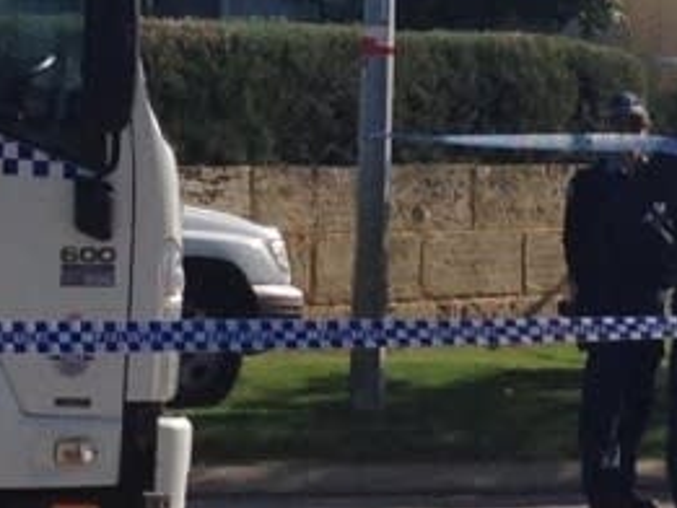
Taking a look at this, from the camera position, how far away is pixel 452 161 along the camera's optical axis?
21.7 m

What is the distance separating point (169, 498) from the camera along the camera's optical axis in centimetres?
960

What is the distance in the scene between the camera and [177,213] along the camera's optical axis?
9.87m

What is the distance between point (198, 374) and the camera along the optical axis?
53.0 feet

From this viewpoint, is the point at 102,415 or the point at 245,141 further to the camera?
the point at 245,141

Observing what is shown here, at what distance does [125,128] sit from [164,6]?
51.2 feet

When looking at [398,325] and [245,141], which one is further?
[245,141]

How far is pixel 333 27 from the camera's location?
21.7m

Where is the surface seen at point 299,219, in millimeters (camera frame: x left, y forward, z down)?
(261, 20944, -235)

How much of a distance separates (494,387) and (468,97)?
14.3 ft

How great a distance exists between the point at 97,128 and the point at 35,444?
0.99 m

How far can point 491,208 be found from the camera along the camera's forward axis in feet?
71.6

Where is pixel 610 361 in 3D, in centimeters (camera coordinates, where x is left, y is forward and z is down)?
(-123, 1421, 49)

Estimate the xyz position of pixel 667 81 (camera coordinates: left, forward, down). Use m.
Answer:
(-2.52, 23.95, -1.32)

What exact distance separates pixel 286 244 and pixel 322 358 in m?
1.66

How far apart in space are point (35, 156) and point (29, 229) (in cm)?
22

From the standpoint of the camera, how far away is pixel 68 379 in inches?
376

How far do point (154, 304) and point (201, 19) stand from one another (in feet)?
45.7

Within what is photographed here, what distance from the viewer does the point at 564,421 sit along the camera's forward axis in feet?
54.5

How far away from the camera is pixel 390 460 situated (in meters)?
15.5
